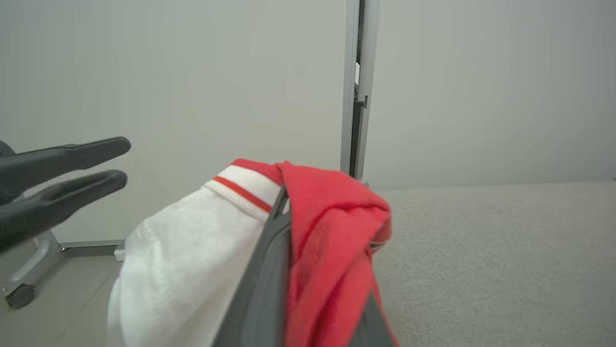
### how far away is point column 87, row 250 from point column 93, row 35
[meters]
about 0.741 m

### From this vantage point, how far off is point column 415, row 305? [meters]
about 0.246 m

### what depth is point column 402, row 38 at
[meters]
about 0.594 m

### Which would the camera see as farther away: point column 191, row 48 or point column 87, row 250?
point column 87, row 250

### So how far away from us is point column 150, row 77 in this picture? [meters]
about 0.579 m

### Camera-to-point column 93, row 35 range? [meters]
about 0.528 m

